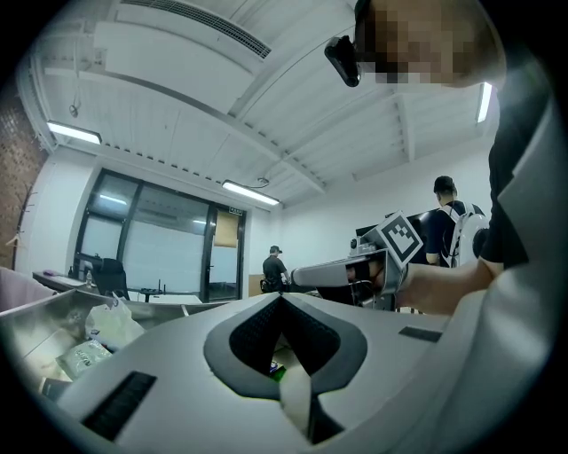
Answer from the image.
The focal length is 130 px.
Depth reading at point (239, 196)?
Around 3.06 metres

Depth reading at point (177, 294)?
Around 2.03 metres

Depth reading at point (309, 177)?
Around 2.48 metres

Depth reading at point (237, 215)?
Around 3.26 metres

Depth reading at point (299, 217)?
Around 3.24 metres

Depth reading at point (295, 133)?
Around 1.71 metres

